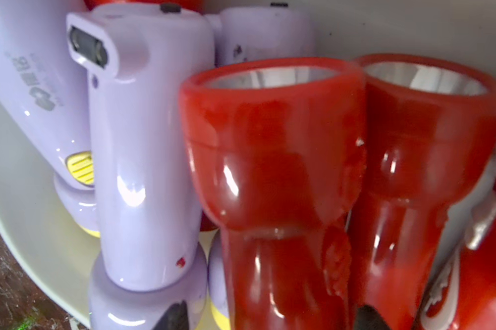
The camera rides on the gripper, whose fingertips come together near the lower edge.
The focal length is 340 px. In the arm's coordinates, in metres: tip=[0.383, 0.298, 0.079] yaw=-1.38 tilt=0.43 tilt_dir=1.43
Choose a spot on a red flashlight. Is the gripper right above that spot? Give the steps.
Red flashlight: at (281, 188)
Going straight down, the gripper lands at: (268, 318)
Offset right in the image ≈ 0.006 m
Offset up in the image ≈ 0.045 m
Image right, in the arm's axes = (cos(yaw), sin(yaw)) = (cos(-1.38), sin(-1.38)) = (0.190, -0.982)
Image up, in the arm's axes = (-sin(yaw), cos(yaw)) = (0.982, 0.190)
Move = offset right × image right + offset up × image up = 0.006 × (0.190, -0.982) + 0.045 × (0.982, 0.190) = (0.045, 0.003) m
New position = tip + move = (0.383, 0.298) + (0.045, 0.003) = (0.428, 0.301) m
Distance to move = √(0.045² + 0.003²) = 0.045 m
Lined up (within 0.02 m)? 0.045 ≥ 0.02, so no
